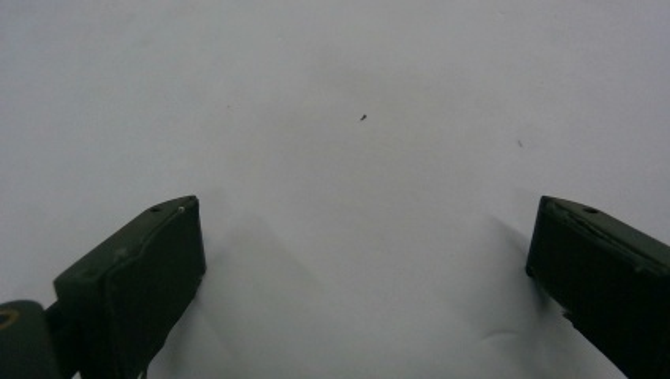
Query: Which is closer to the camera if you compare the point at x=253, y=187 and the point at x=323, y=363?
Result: The nearer one is the point at x=323, y=363.
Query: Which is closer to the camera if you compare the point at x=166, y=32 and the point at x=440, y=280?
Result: The nearer one is the point at x=440, y=280.
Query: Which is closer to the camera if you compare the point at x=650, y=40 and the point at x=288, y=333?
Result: The nearer one is the point at x=288, y=333.
